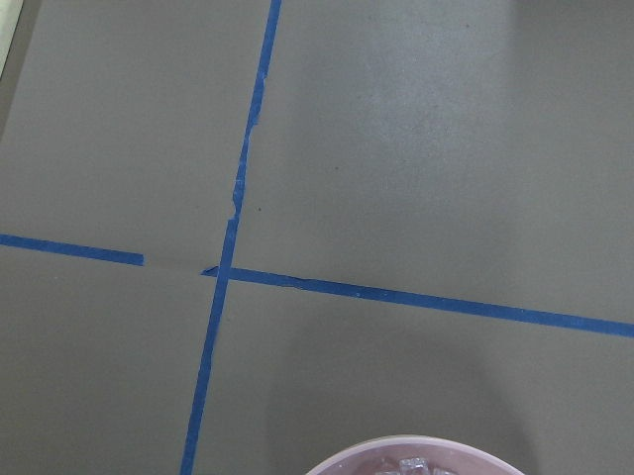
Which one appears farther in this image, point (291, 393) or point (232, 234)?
point (232, 234)

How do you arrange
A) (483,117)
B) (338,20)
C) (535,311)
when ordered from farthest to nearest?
1. (338,20)
2. (483,117)
3. (535,311)

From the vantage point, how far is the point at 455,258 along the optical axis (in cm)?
37.1

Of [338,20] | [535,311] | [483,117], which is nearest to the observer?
[535,311]

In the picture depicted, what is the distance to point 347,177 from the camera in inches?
15.38

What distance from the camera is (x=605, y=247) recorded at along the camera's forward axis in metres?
0.361

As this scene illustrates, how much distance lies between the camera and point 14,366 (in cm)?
39.0

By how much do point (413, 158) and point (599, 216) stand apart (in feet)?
0.506

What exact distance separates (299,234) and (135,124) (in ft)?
0.605

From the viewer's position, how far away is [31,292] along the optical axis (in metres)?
0.400

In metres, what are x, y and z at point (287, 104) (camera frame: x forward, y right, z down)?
(0.407, -0.027, -0.117)

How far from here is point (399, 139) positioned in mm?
392

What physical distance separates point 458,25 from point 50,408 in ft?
1.578

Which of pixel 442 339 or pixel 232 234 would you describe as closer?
pixel 442 339

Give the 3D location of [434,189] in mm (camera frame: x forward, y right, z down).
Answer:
(382, 97, -39)

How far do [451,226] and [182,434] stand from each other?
0.275 meters

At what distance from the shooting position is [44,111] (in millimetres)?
429

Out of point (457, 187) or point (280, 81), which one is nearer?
point (457, 187)

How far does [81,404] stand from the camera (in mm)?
380

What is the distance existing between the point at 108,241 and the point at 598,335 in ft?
1.340

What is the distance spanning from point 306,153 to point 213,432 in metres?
0.243

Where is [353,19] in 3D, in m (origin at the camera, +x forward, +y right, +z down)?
(0.416, 0.032, -0.197)

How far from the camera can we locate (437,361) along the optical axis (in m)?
0.358
